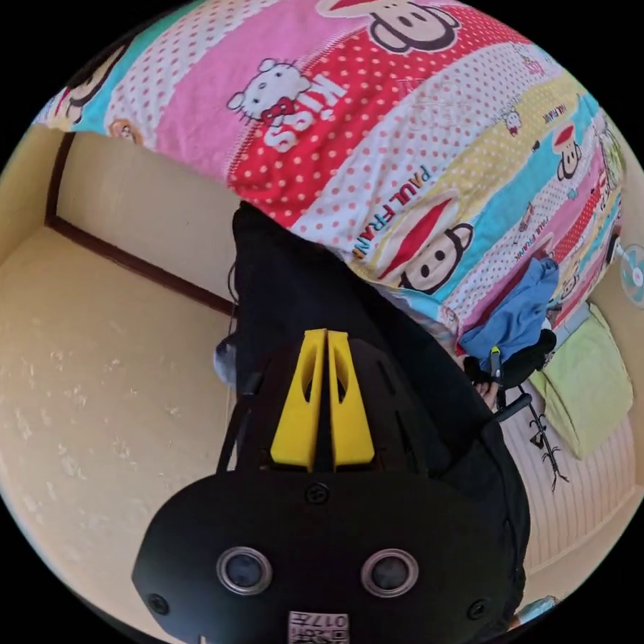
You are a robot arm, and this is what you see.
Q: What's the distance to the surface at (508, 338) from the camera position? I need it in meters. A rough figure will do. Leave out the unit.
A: 0.38
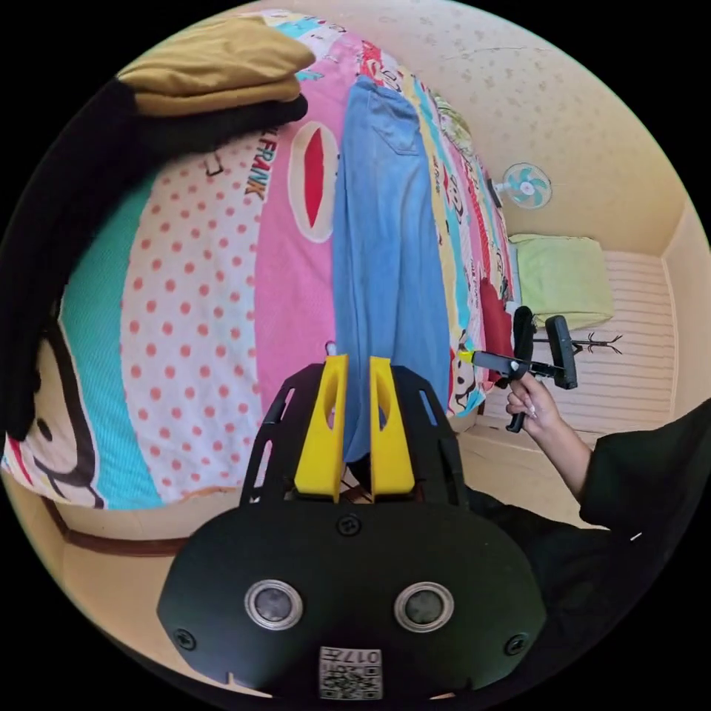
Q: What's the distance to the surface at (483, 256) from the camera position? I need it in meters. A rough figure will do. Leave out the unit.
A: 0.62
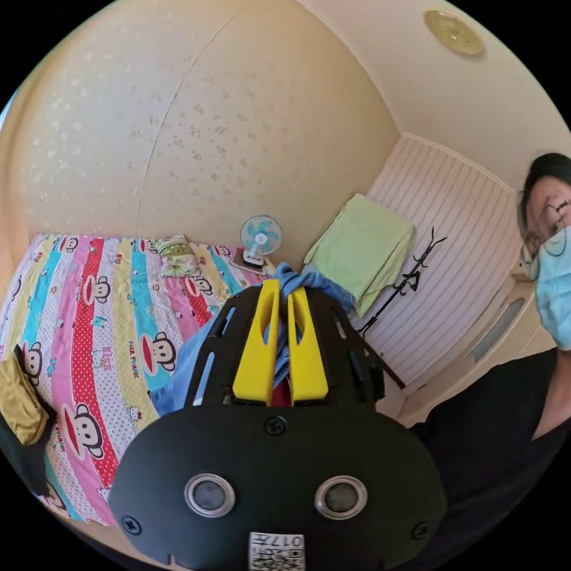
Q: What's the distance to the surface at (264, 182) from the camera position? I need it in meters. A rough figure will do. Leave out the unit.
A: 1.27
